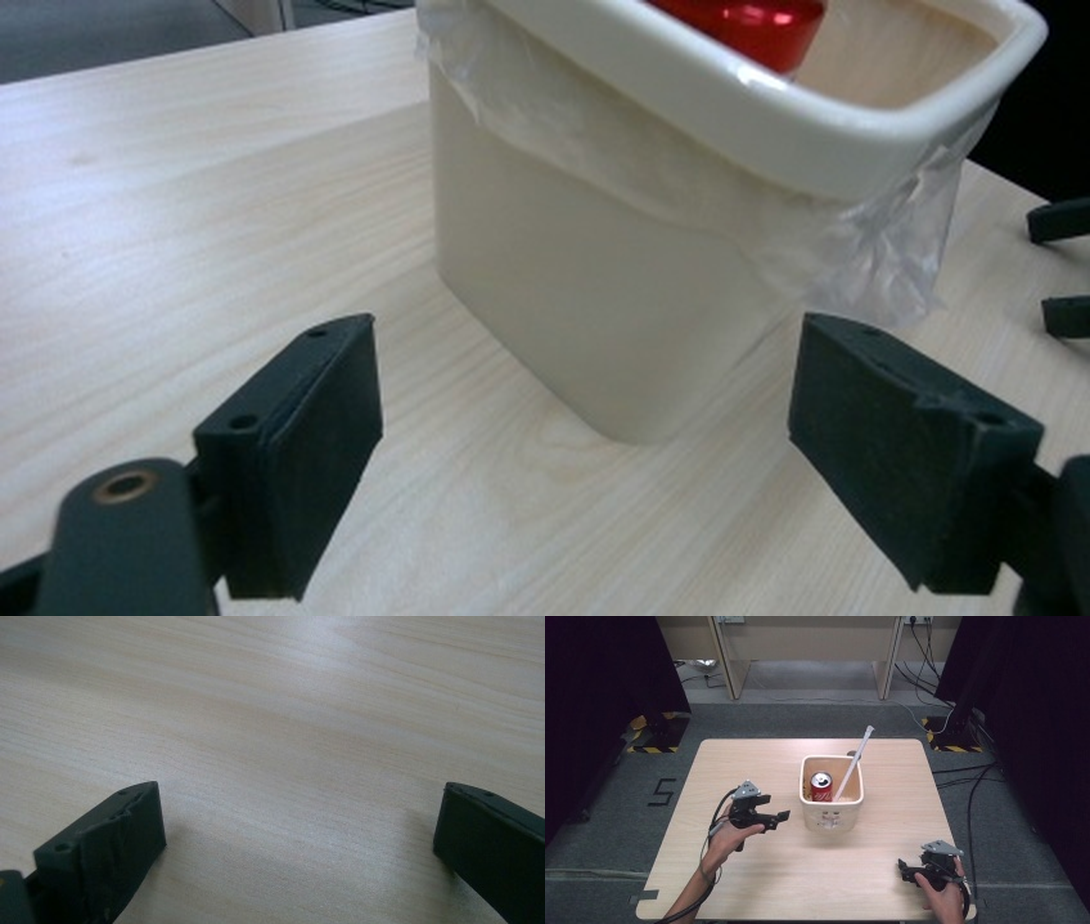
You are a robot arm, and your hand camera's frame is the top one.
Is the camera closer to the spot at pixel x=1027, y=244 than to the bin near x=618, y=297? no
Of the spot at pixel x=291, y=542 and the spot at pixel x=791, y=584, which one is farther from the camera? Between the spot at pixel x=291, y=542 and the spot at pixel x=791, y=584, the one that lies farther from the camera is the spot at pixel x=791, y=584.
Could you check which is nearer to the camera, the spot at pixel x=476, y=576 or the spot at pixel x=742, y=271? Between the spot at pixel x=476, y=576 and the spot at pixel x=742, y=271, the one more in the foreground is the spot at pixel x=742, y=271.
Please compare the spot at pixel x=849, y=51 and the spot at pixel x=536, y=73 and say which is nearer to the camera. Between the spot at pixel x=849, y=51 and the spot at pixel x=536, y=73, the one closer to the camera is the spot at pixel x=536, y=73.
